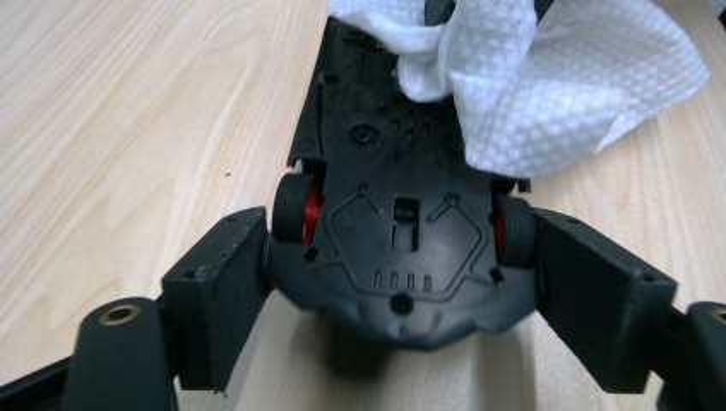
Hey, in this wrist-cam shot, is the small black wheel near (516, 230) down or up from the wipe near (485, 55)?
Down
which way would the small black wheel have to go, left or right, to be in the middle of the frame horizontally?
Left
